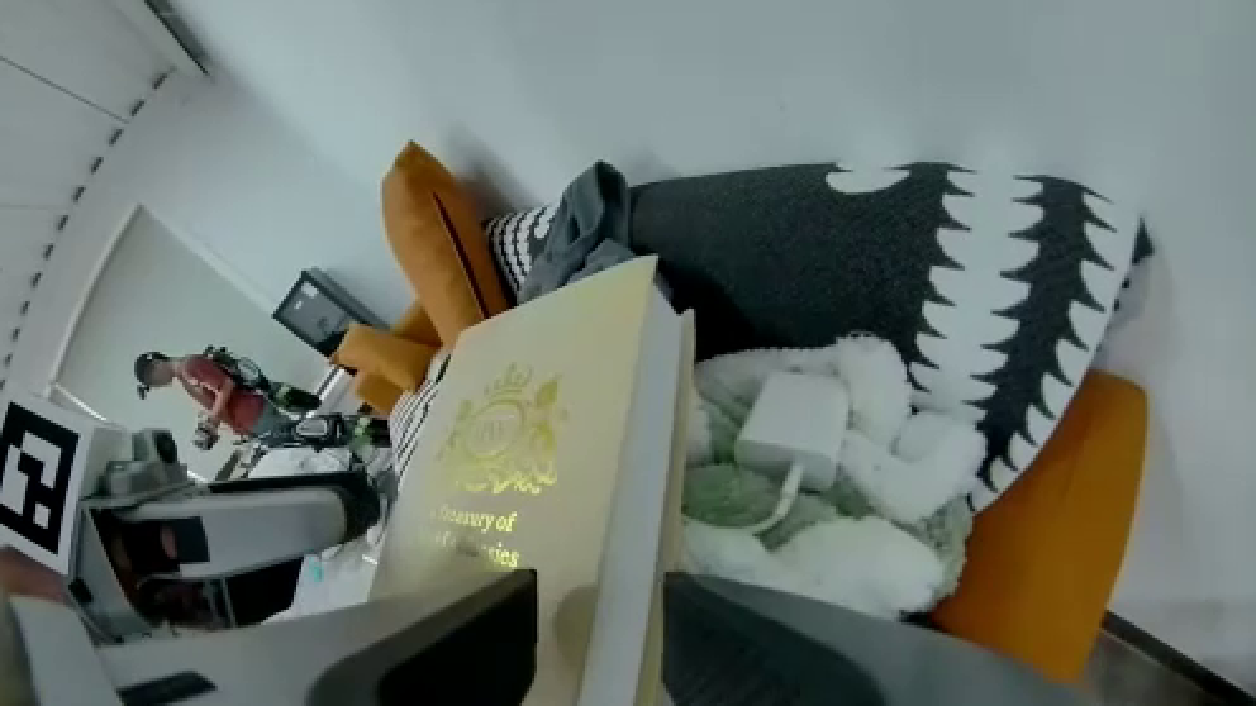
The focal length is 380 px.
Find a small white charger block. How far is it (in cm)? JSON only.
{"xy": [796, 421], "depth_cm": 17.8}
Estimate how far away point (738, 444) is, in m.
0.19
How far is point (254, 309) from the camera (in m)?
2.24
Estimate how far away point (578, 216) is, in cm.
34.7
